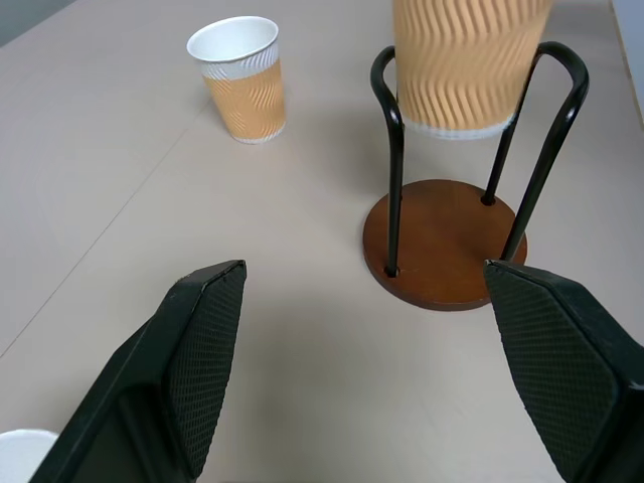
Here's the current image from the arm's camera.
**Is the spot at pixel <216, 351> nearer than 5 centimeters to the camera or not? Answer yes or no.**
no

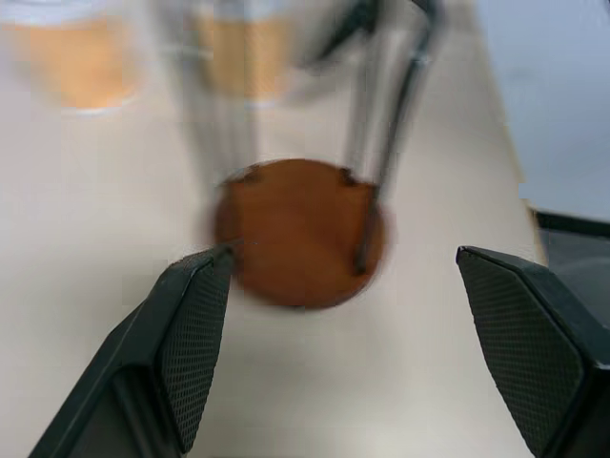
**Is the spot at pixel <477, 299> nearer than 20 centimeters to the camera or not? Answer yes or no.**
yes

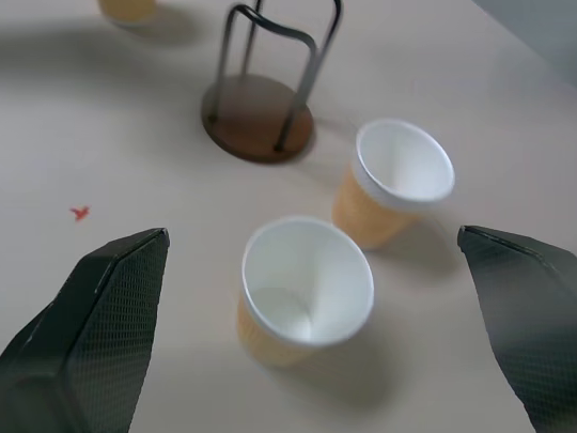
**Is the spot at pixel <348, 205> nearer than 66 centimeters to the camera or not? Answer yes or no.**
yes

